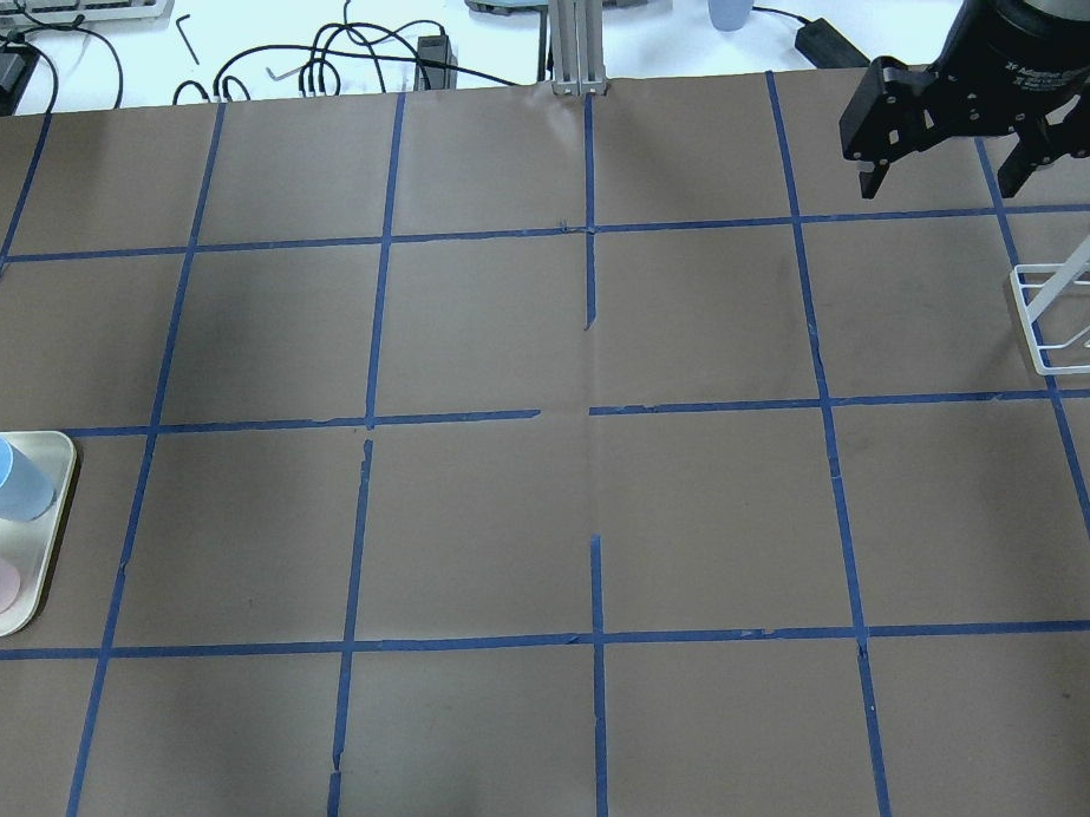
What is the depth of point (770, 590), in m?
0.80
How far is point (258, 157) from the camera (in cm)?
105.6
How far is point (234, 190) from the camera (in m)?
1.04
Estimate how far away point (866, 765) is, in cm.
72.9
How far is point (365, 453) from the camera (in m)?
0.88
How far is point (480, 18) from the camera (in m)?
1.24
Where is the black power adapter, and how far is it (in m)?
(818, 41), 1.163 m
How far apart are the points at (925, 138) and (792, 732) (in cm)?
51.4
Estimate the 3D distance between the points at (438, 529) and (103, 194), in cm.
64.4
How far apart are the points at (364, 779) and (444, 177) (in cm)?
69.2
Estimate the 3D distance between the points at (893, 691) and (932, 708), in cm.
3.6
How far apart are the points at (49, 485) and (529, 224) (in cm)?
59.3
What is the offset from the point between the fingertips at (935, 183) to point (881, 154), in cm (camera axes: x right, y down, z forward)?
-5.4, -0.5, -4.6
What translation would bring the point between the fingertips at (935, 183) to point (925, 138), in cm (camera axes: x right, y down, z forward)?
-3.6, -0.6, -6.8
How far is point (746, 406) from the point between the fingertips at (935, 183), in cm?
35.4
